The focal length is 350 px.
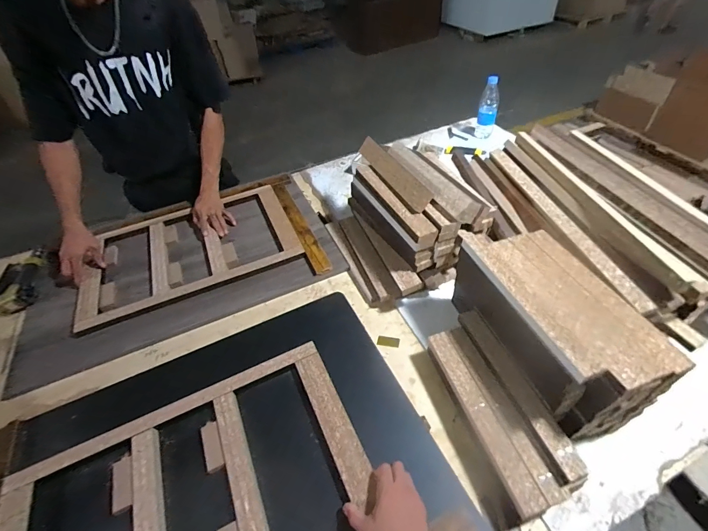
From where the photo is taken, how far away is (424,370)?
725 millimetres

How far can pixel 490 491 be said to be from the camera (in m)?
0.57

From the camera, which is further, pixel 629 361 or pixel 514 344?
pixel 514 344

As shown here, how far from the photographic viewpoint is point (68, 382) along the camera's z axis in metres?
0.77

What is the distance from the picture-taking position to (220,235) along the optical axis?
1019 millimetres

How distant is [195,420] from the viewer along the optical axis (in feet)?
2.15

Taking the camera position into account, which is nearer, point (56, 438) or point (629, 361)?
point (629, 361)

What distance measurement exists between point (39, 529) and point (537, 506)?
2.503ft

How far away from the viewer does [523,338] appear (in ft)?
2.10

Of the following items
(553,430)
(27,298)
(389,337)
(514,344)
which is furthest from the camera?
(27,298)

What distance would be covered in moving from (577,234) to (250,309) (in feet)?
2.50

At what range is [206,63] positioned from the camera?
103.7 cm

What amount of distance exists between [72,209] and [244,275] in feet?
1.94

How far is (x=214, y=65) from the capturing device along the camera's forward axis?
1058 mm

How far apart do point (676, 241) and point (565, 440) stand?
18.11 inches

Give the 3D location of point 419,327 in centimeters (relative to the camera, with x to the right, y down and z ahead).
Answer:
(14.7, 13.9, 79.1)

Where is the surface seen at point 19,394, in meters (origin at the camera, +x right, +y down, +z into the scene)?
(-0.712, 0.274, 0.747)

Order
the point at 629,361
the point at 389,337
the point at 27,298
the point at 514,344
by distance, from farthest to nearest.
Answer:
the point at 27,298 → the point at 389,337 → the point at 514,344 → the point at 629,361

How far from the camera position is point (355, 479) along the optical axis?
0.57 m

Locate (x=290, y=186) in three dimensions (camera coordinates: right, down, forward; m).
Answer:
(-0.219, -0.272, 1.204)

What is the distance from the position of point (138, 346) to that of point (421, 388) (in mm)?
649

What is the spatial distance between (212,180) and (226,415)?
716mm

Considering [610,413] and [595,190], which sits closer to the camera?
[610,413]
